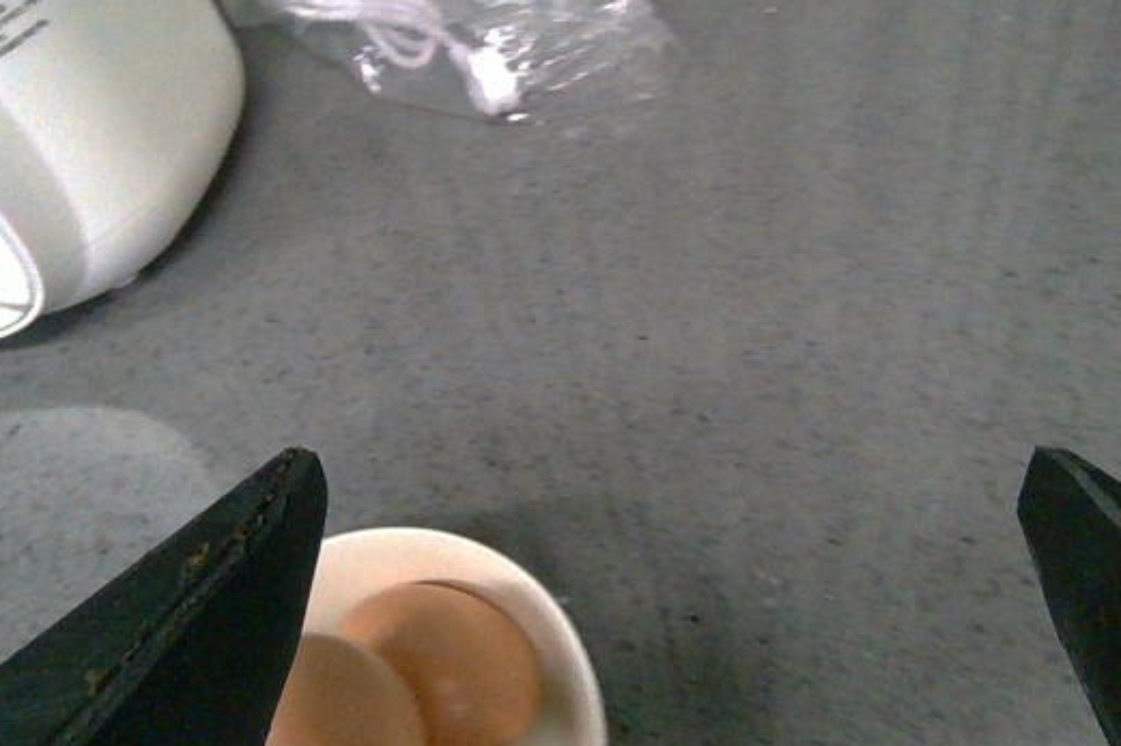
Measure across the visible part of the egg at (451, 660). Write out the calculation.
Physical size ≈ 4.6 cm
Opposite edges: (398, 586), (509, 742)
Size in the image = √((509 - 398)² + (742 - 586)²) = 191 px
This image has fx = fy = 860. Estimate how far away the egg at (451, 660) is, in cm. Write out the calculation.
Depth = focal length · physical size / size in the image = 860 · 4.6 / 191 = 20.7 cm
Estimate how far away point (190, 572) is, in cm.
7.5
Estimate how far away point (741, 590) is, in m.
0.25
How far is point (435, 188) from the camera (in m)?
0.41
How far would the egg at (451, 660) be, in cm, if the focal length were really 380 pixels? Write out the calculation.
Depth = focal length · physical size / size in the image = 380 · 4.6 / 191 = 9.2 cm
